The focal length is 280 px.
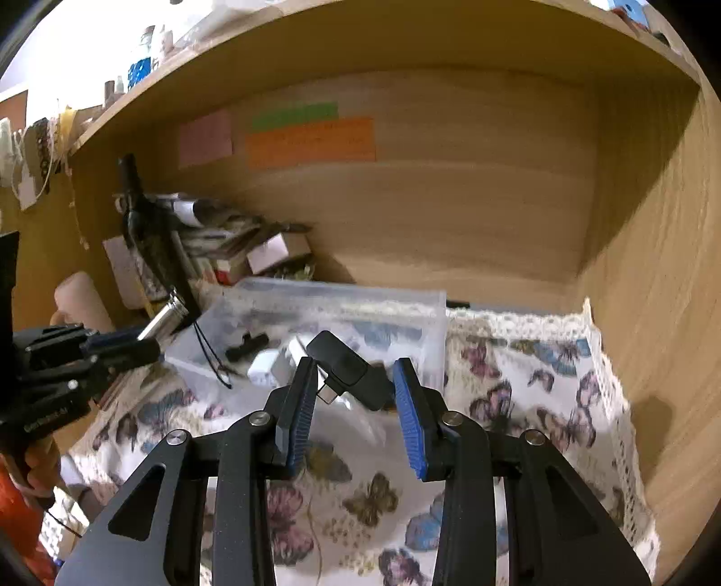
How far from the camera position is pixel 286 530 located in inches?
6.19

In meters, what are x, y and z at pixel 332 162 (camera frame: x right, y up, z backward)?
(-0.030, 0.194, -0.363)

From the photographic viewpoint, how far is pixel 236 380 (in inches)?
7.96

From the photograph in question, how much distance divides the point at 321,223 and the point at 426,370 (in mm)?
268

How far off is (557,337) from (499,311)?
92mm

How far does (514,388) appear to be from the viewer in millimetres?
250

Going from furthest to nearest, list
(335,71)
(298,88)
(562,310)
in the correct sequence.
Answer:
(562,310), (298,88), (335,71)

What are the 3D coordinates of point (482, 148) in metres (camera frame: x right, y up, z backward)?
(0.165, 0.192, -0.291)

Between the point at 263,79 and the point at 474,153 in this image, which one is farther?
the point at 474,153

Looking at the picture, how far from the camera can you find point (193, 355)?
0.878ft

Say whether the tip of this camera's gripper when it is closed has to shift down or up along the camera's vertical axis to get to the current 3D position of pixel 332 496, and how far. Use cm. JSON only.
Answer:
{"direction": "down", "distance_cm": 12.3}

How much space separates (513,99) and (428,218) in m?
0.212

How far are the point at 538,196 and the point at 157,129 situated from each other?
0.667m

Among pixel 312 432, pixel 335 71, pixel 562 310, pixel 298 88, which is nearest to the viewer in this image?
pixel 312 432

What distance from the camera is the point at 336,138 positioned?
340 mm

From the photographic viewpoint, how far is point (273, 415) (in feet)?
0.264

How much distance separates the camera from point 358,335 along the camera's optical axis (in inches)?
13.86

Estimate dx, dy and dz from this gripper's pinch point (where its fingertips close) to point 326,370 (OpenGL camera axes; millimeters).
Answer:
(-14, 4, 4)

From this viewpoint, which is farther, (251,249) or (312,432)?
(251,249)

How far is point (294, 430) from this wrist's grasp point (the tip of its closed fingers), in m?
0.059

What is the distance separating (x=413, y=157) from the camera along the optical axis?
1.076 feet

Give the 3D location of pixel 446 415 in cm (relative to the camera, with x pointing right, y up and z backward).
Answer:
(2.9, -3.6, -7.7)

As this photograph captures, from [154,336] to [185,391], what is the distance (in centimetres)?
16.5

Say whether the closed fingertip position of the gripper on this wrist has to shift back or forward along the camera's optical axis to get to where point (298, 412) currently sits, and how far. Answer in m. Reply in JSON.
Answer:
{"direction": "back", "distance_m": 0.048}

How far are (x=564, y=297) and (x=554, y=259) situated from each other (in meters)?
0.072

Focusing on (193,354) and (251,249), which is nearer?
(193,354)

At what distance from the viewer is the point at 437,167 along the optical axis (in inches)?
12.79
